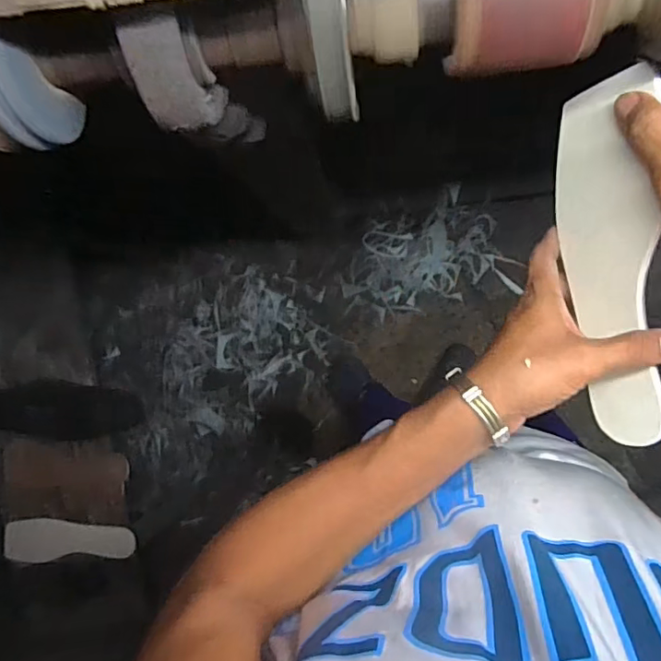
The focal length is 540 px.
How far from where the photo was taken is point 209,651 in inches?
11.67

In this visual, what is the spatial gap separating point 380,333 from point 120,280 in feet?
2.197

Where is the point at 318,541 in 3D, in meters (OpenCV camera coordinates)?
(-0.007, 0.147, 0.358)

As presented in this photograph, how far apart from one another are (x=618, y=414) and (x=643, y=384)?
0.113ft

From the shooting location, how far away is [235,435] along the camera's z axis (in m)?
1.467

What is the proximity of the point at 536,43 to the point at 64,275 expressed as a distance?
37.06 inches

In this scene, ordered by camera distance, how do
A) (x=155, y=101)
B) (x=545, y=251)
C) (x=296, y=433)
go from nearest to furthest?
(x=155, y=101) < (x=545, y=251) < (x=296, y=433)

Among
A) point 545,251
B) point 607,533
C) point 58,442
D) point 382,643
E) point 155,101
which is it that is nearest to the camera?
point 382,643

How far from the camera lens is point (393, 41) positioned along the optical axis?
0.294 metres

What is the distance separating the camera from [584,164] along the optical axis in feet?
1.260

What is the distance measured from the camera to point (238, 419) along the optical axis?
1478 millimetres

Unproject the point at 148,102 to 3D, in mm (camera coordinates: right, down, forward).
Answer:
(-91, -114, 301)

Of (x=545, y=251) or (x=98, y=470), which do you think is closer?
(x=545, y=251)

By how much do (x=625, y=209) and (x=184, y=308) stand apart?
122.4cm

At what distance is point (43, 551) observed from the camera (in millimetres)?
1078

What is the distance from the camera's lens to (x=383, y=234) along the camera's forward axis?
1.427 m

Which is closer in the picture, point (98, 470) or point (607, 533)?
point (607, 533)

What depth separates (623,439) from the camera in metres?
0.389

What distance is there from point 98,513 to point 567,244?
1026 mm

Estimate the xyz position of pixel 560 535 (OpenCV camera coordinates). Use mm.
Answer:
(153, 137, 334)

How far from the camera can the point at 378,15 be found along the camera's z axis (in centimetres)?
28.9

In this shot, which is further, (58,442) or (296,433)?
(296,433)

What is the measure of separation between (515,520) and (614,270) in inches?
7.45
